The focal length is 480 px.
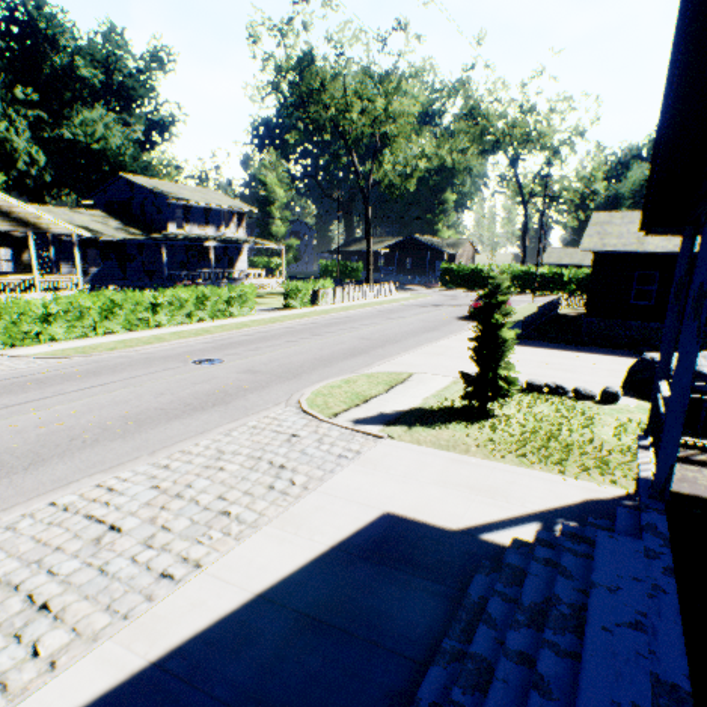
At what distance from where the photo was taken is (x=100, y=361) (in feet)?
57.1

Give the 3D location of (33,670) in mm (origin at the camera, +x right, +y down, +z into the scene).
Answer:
(-3028, 3026, 4570)

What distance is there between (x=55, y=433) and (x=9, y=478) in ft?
7.19

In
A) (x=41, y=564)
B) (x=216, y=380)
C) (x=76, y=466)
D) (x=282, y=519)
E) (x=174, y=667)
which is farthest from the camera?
(x=216, y=380)

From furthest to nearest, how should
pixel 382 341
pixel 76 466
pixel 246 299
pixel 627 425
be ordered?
pixel 246 299, pixel 382 341, pixel 627 425, pixel 76 466

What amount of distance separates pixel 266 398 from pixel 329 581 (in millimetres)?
7905

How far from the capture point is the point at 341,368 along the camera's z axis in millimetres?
16988

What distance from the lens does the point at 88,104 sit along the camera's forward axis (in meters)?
57.5

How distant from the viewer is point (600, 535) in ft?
16.1

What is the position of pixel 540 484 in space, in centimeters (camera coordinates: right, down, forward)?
(341, 240, 842)

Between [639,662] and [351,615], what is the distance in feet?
9.73

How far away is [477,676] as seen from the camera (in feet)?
12.7

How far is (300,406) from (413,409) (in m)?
2.94

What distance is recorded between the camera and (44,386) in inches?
556

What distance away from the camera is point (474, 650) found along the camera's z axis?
414 cm

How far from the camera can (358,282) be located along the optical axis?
49947 millimetres

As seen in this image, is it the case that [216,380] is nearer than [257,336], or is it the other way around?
[216,380]

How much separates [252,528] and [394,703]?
3.43m

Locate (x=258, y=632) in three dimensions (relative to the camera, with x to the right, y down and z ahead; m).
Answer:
(-1.00, 2.99, 5.02)

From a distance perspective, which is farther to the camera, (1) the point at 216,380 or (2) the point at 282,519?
(1) the point at 216,380

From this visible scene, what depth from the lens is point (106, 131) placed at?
172 ft

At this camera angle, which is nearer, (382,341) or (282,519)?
(282,519)

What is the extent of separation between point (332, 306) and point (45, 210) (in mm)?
24432
